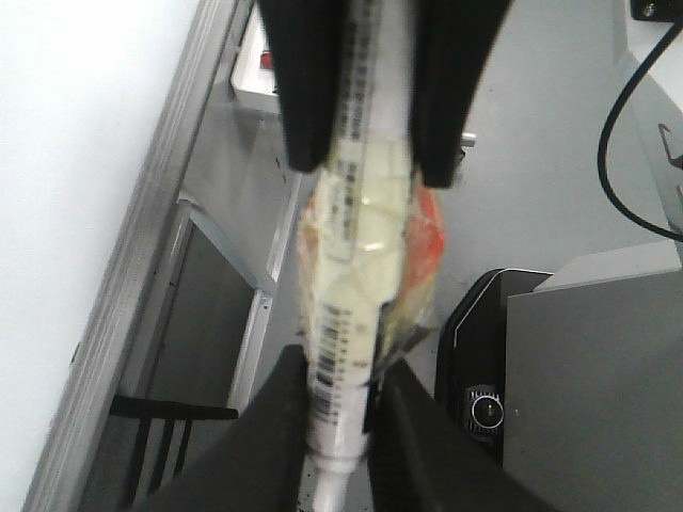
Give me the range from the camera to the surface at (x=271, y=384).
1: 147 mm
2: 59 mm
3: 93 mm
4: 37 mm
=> 3
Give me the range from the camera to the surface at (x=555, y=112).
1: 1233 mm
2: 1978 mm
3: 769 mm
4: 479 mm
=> 1
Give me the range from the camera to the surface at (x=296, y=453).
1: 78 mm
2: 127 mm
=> 1
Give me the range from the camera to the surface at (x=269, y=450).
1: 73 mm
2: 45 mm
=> 1
